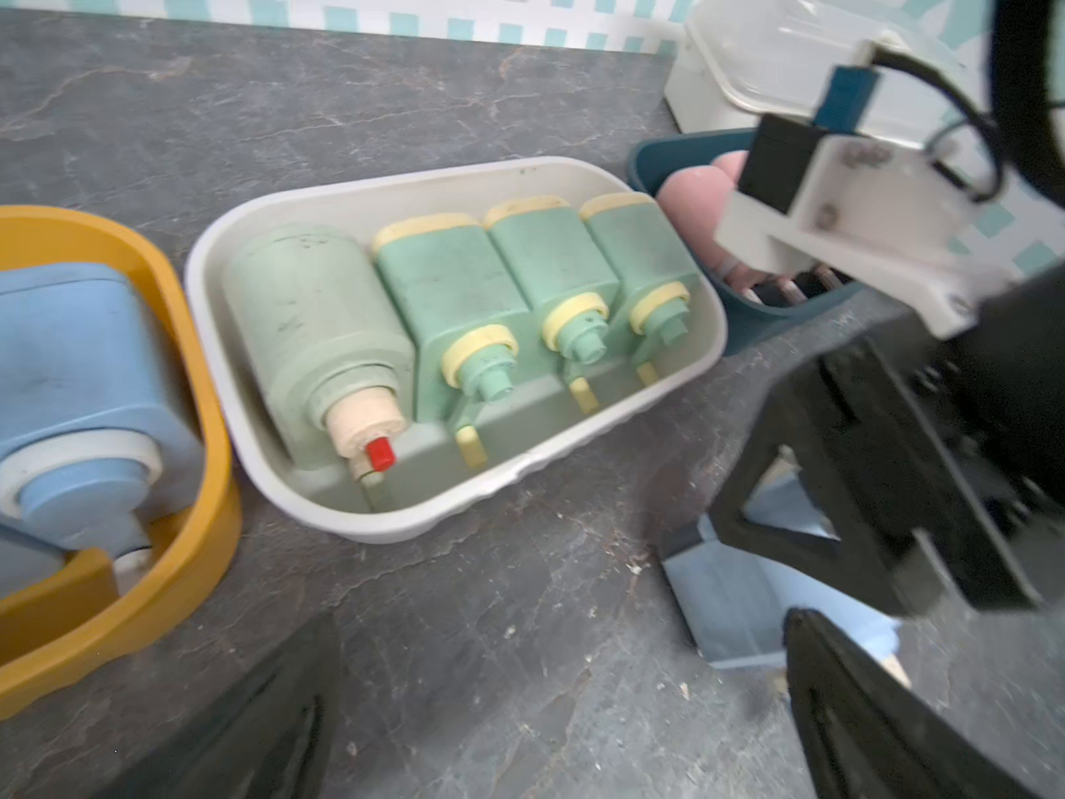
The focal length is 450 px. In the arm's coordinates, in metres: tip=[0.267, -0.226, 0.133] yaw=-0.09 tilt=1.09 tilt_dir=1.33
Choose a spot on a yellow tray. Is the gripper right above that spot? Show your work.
Yellow tray: pixel (70, 639)
Going straight down, the gripper lands at: (480, 678)
Gap right in the picture ≈ -0.117 m
Gap up in the picture ≈ 0.004 m
Picture right, in the arm's axes = (cos(yaw), sin(yaw)) = (cos(-0.09), sin(-0.09)) = (0.996, -0.090)
Picture up, in the arm's axes = (-sin(yaw), cos(yaw)) = (0.090, 0.996)
Move = gap right · picture right + gap up · picture up = -0.117 · (0.996, -0.090) + 0.004 · (0.090, 0.996) = (-0.116, 0.015) m
New position = tip + move = (0.267, -0.226) + (-0.116, 0.015) = (0.151, -0.211) m
Length of the move = √((-0.116)² + 0.015²) = 0.117 m
Lined up (within 0.02 m)? 0.117 ≥ 0.02, so no
